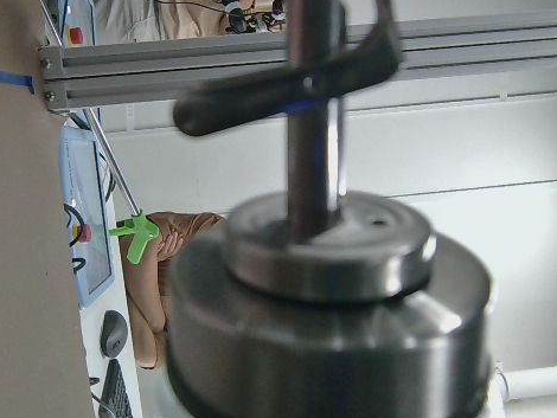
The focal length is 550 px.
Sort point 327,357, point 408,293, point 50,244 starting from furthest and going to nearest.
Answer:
1. point 50,244
2. point 408,293
3. point 327,357

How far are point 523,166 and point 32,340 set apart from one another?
8.395 feet

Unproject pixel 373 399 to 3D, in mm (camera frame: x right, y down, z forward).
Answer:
(25, 51, 150)

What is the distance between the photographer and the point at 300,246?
162 millimetres

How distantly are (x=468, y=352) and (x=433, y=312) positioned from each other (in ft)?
0.055

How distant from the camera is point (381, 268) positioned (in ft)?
0.522

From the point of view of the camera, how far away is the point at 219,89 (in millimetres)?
158

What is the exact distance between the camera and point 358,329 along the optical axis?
153 millimetres

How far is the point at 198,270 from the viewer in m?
0.185

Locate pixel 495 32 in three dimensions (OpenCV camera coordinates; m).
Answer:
(0.227, -0.185, 0.574)

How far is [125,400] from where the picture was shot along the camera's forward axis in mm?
1139

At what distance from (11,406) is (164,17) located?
1297 millimetres

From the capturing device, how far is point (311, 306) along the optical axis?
159 mm

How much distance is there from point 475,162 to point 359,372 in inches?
103.05

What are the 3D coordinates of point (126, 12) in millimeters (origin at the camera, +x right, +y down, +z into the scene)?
(-413, -534, 1451)

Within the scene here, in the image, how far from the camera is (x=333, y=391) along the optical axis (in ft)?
0.487

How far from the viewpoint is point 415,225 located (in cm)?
18.3

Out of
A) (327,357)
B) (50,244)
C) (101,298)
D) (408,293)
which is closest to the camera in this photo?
(327,357)

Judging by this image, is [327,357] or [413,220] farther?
[413,220]

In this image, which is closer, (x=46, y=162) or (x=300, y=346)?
(x=300, y=346)

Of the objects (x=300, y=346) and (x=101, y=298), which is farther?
(x=101, y=298)

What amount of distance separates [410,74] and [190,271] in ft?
1.485

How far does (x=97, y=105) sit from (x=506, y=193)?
8.009ft
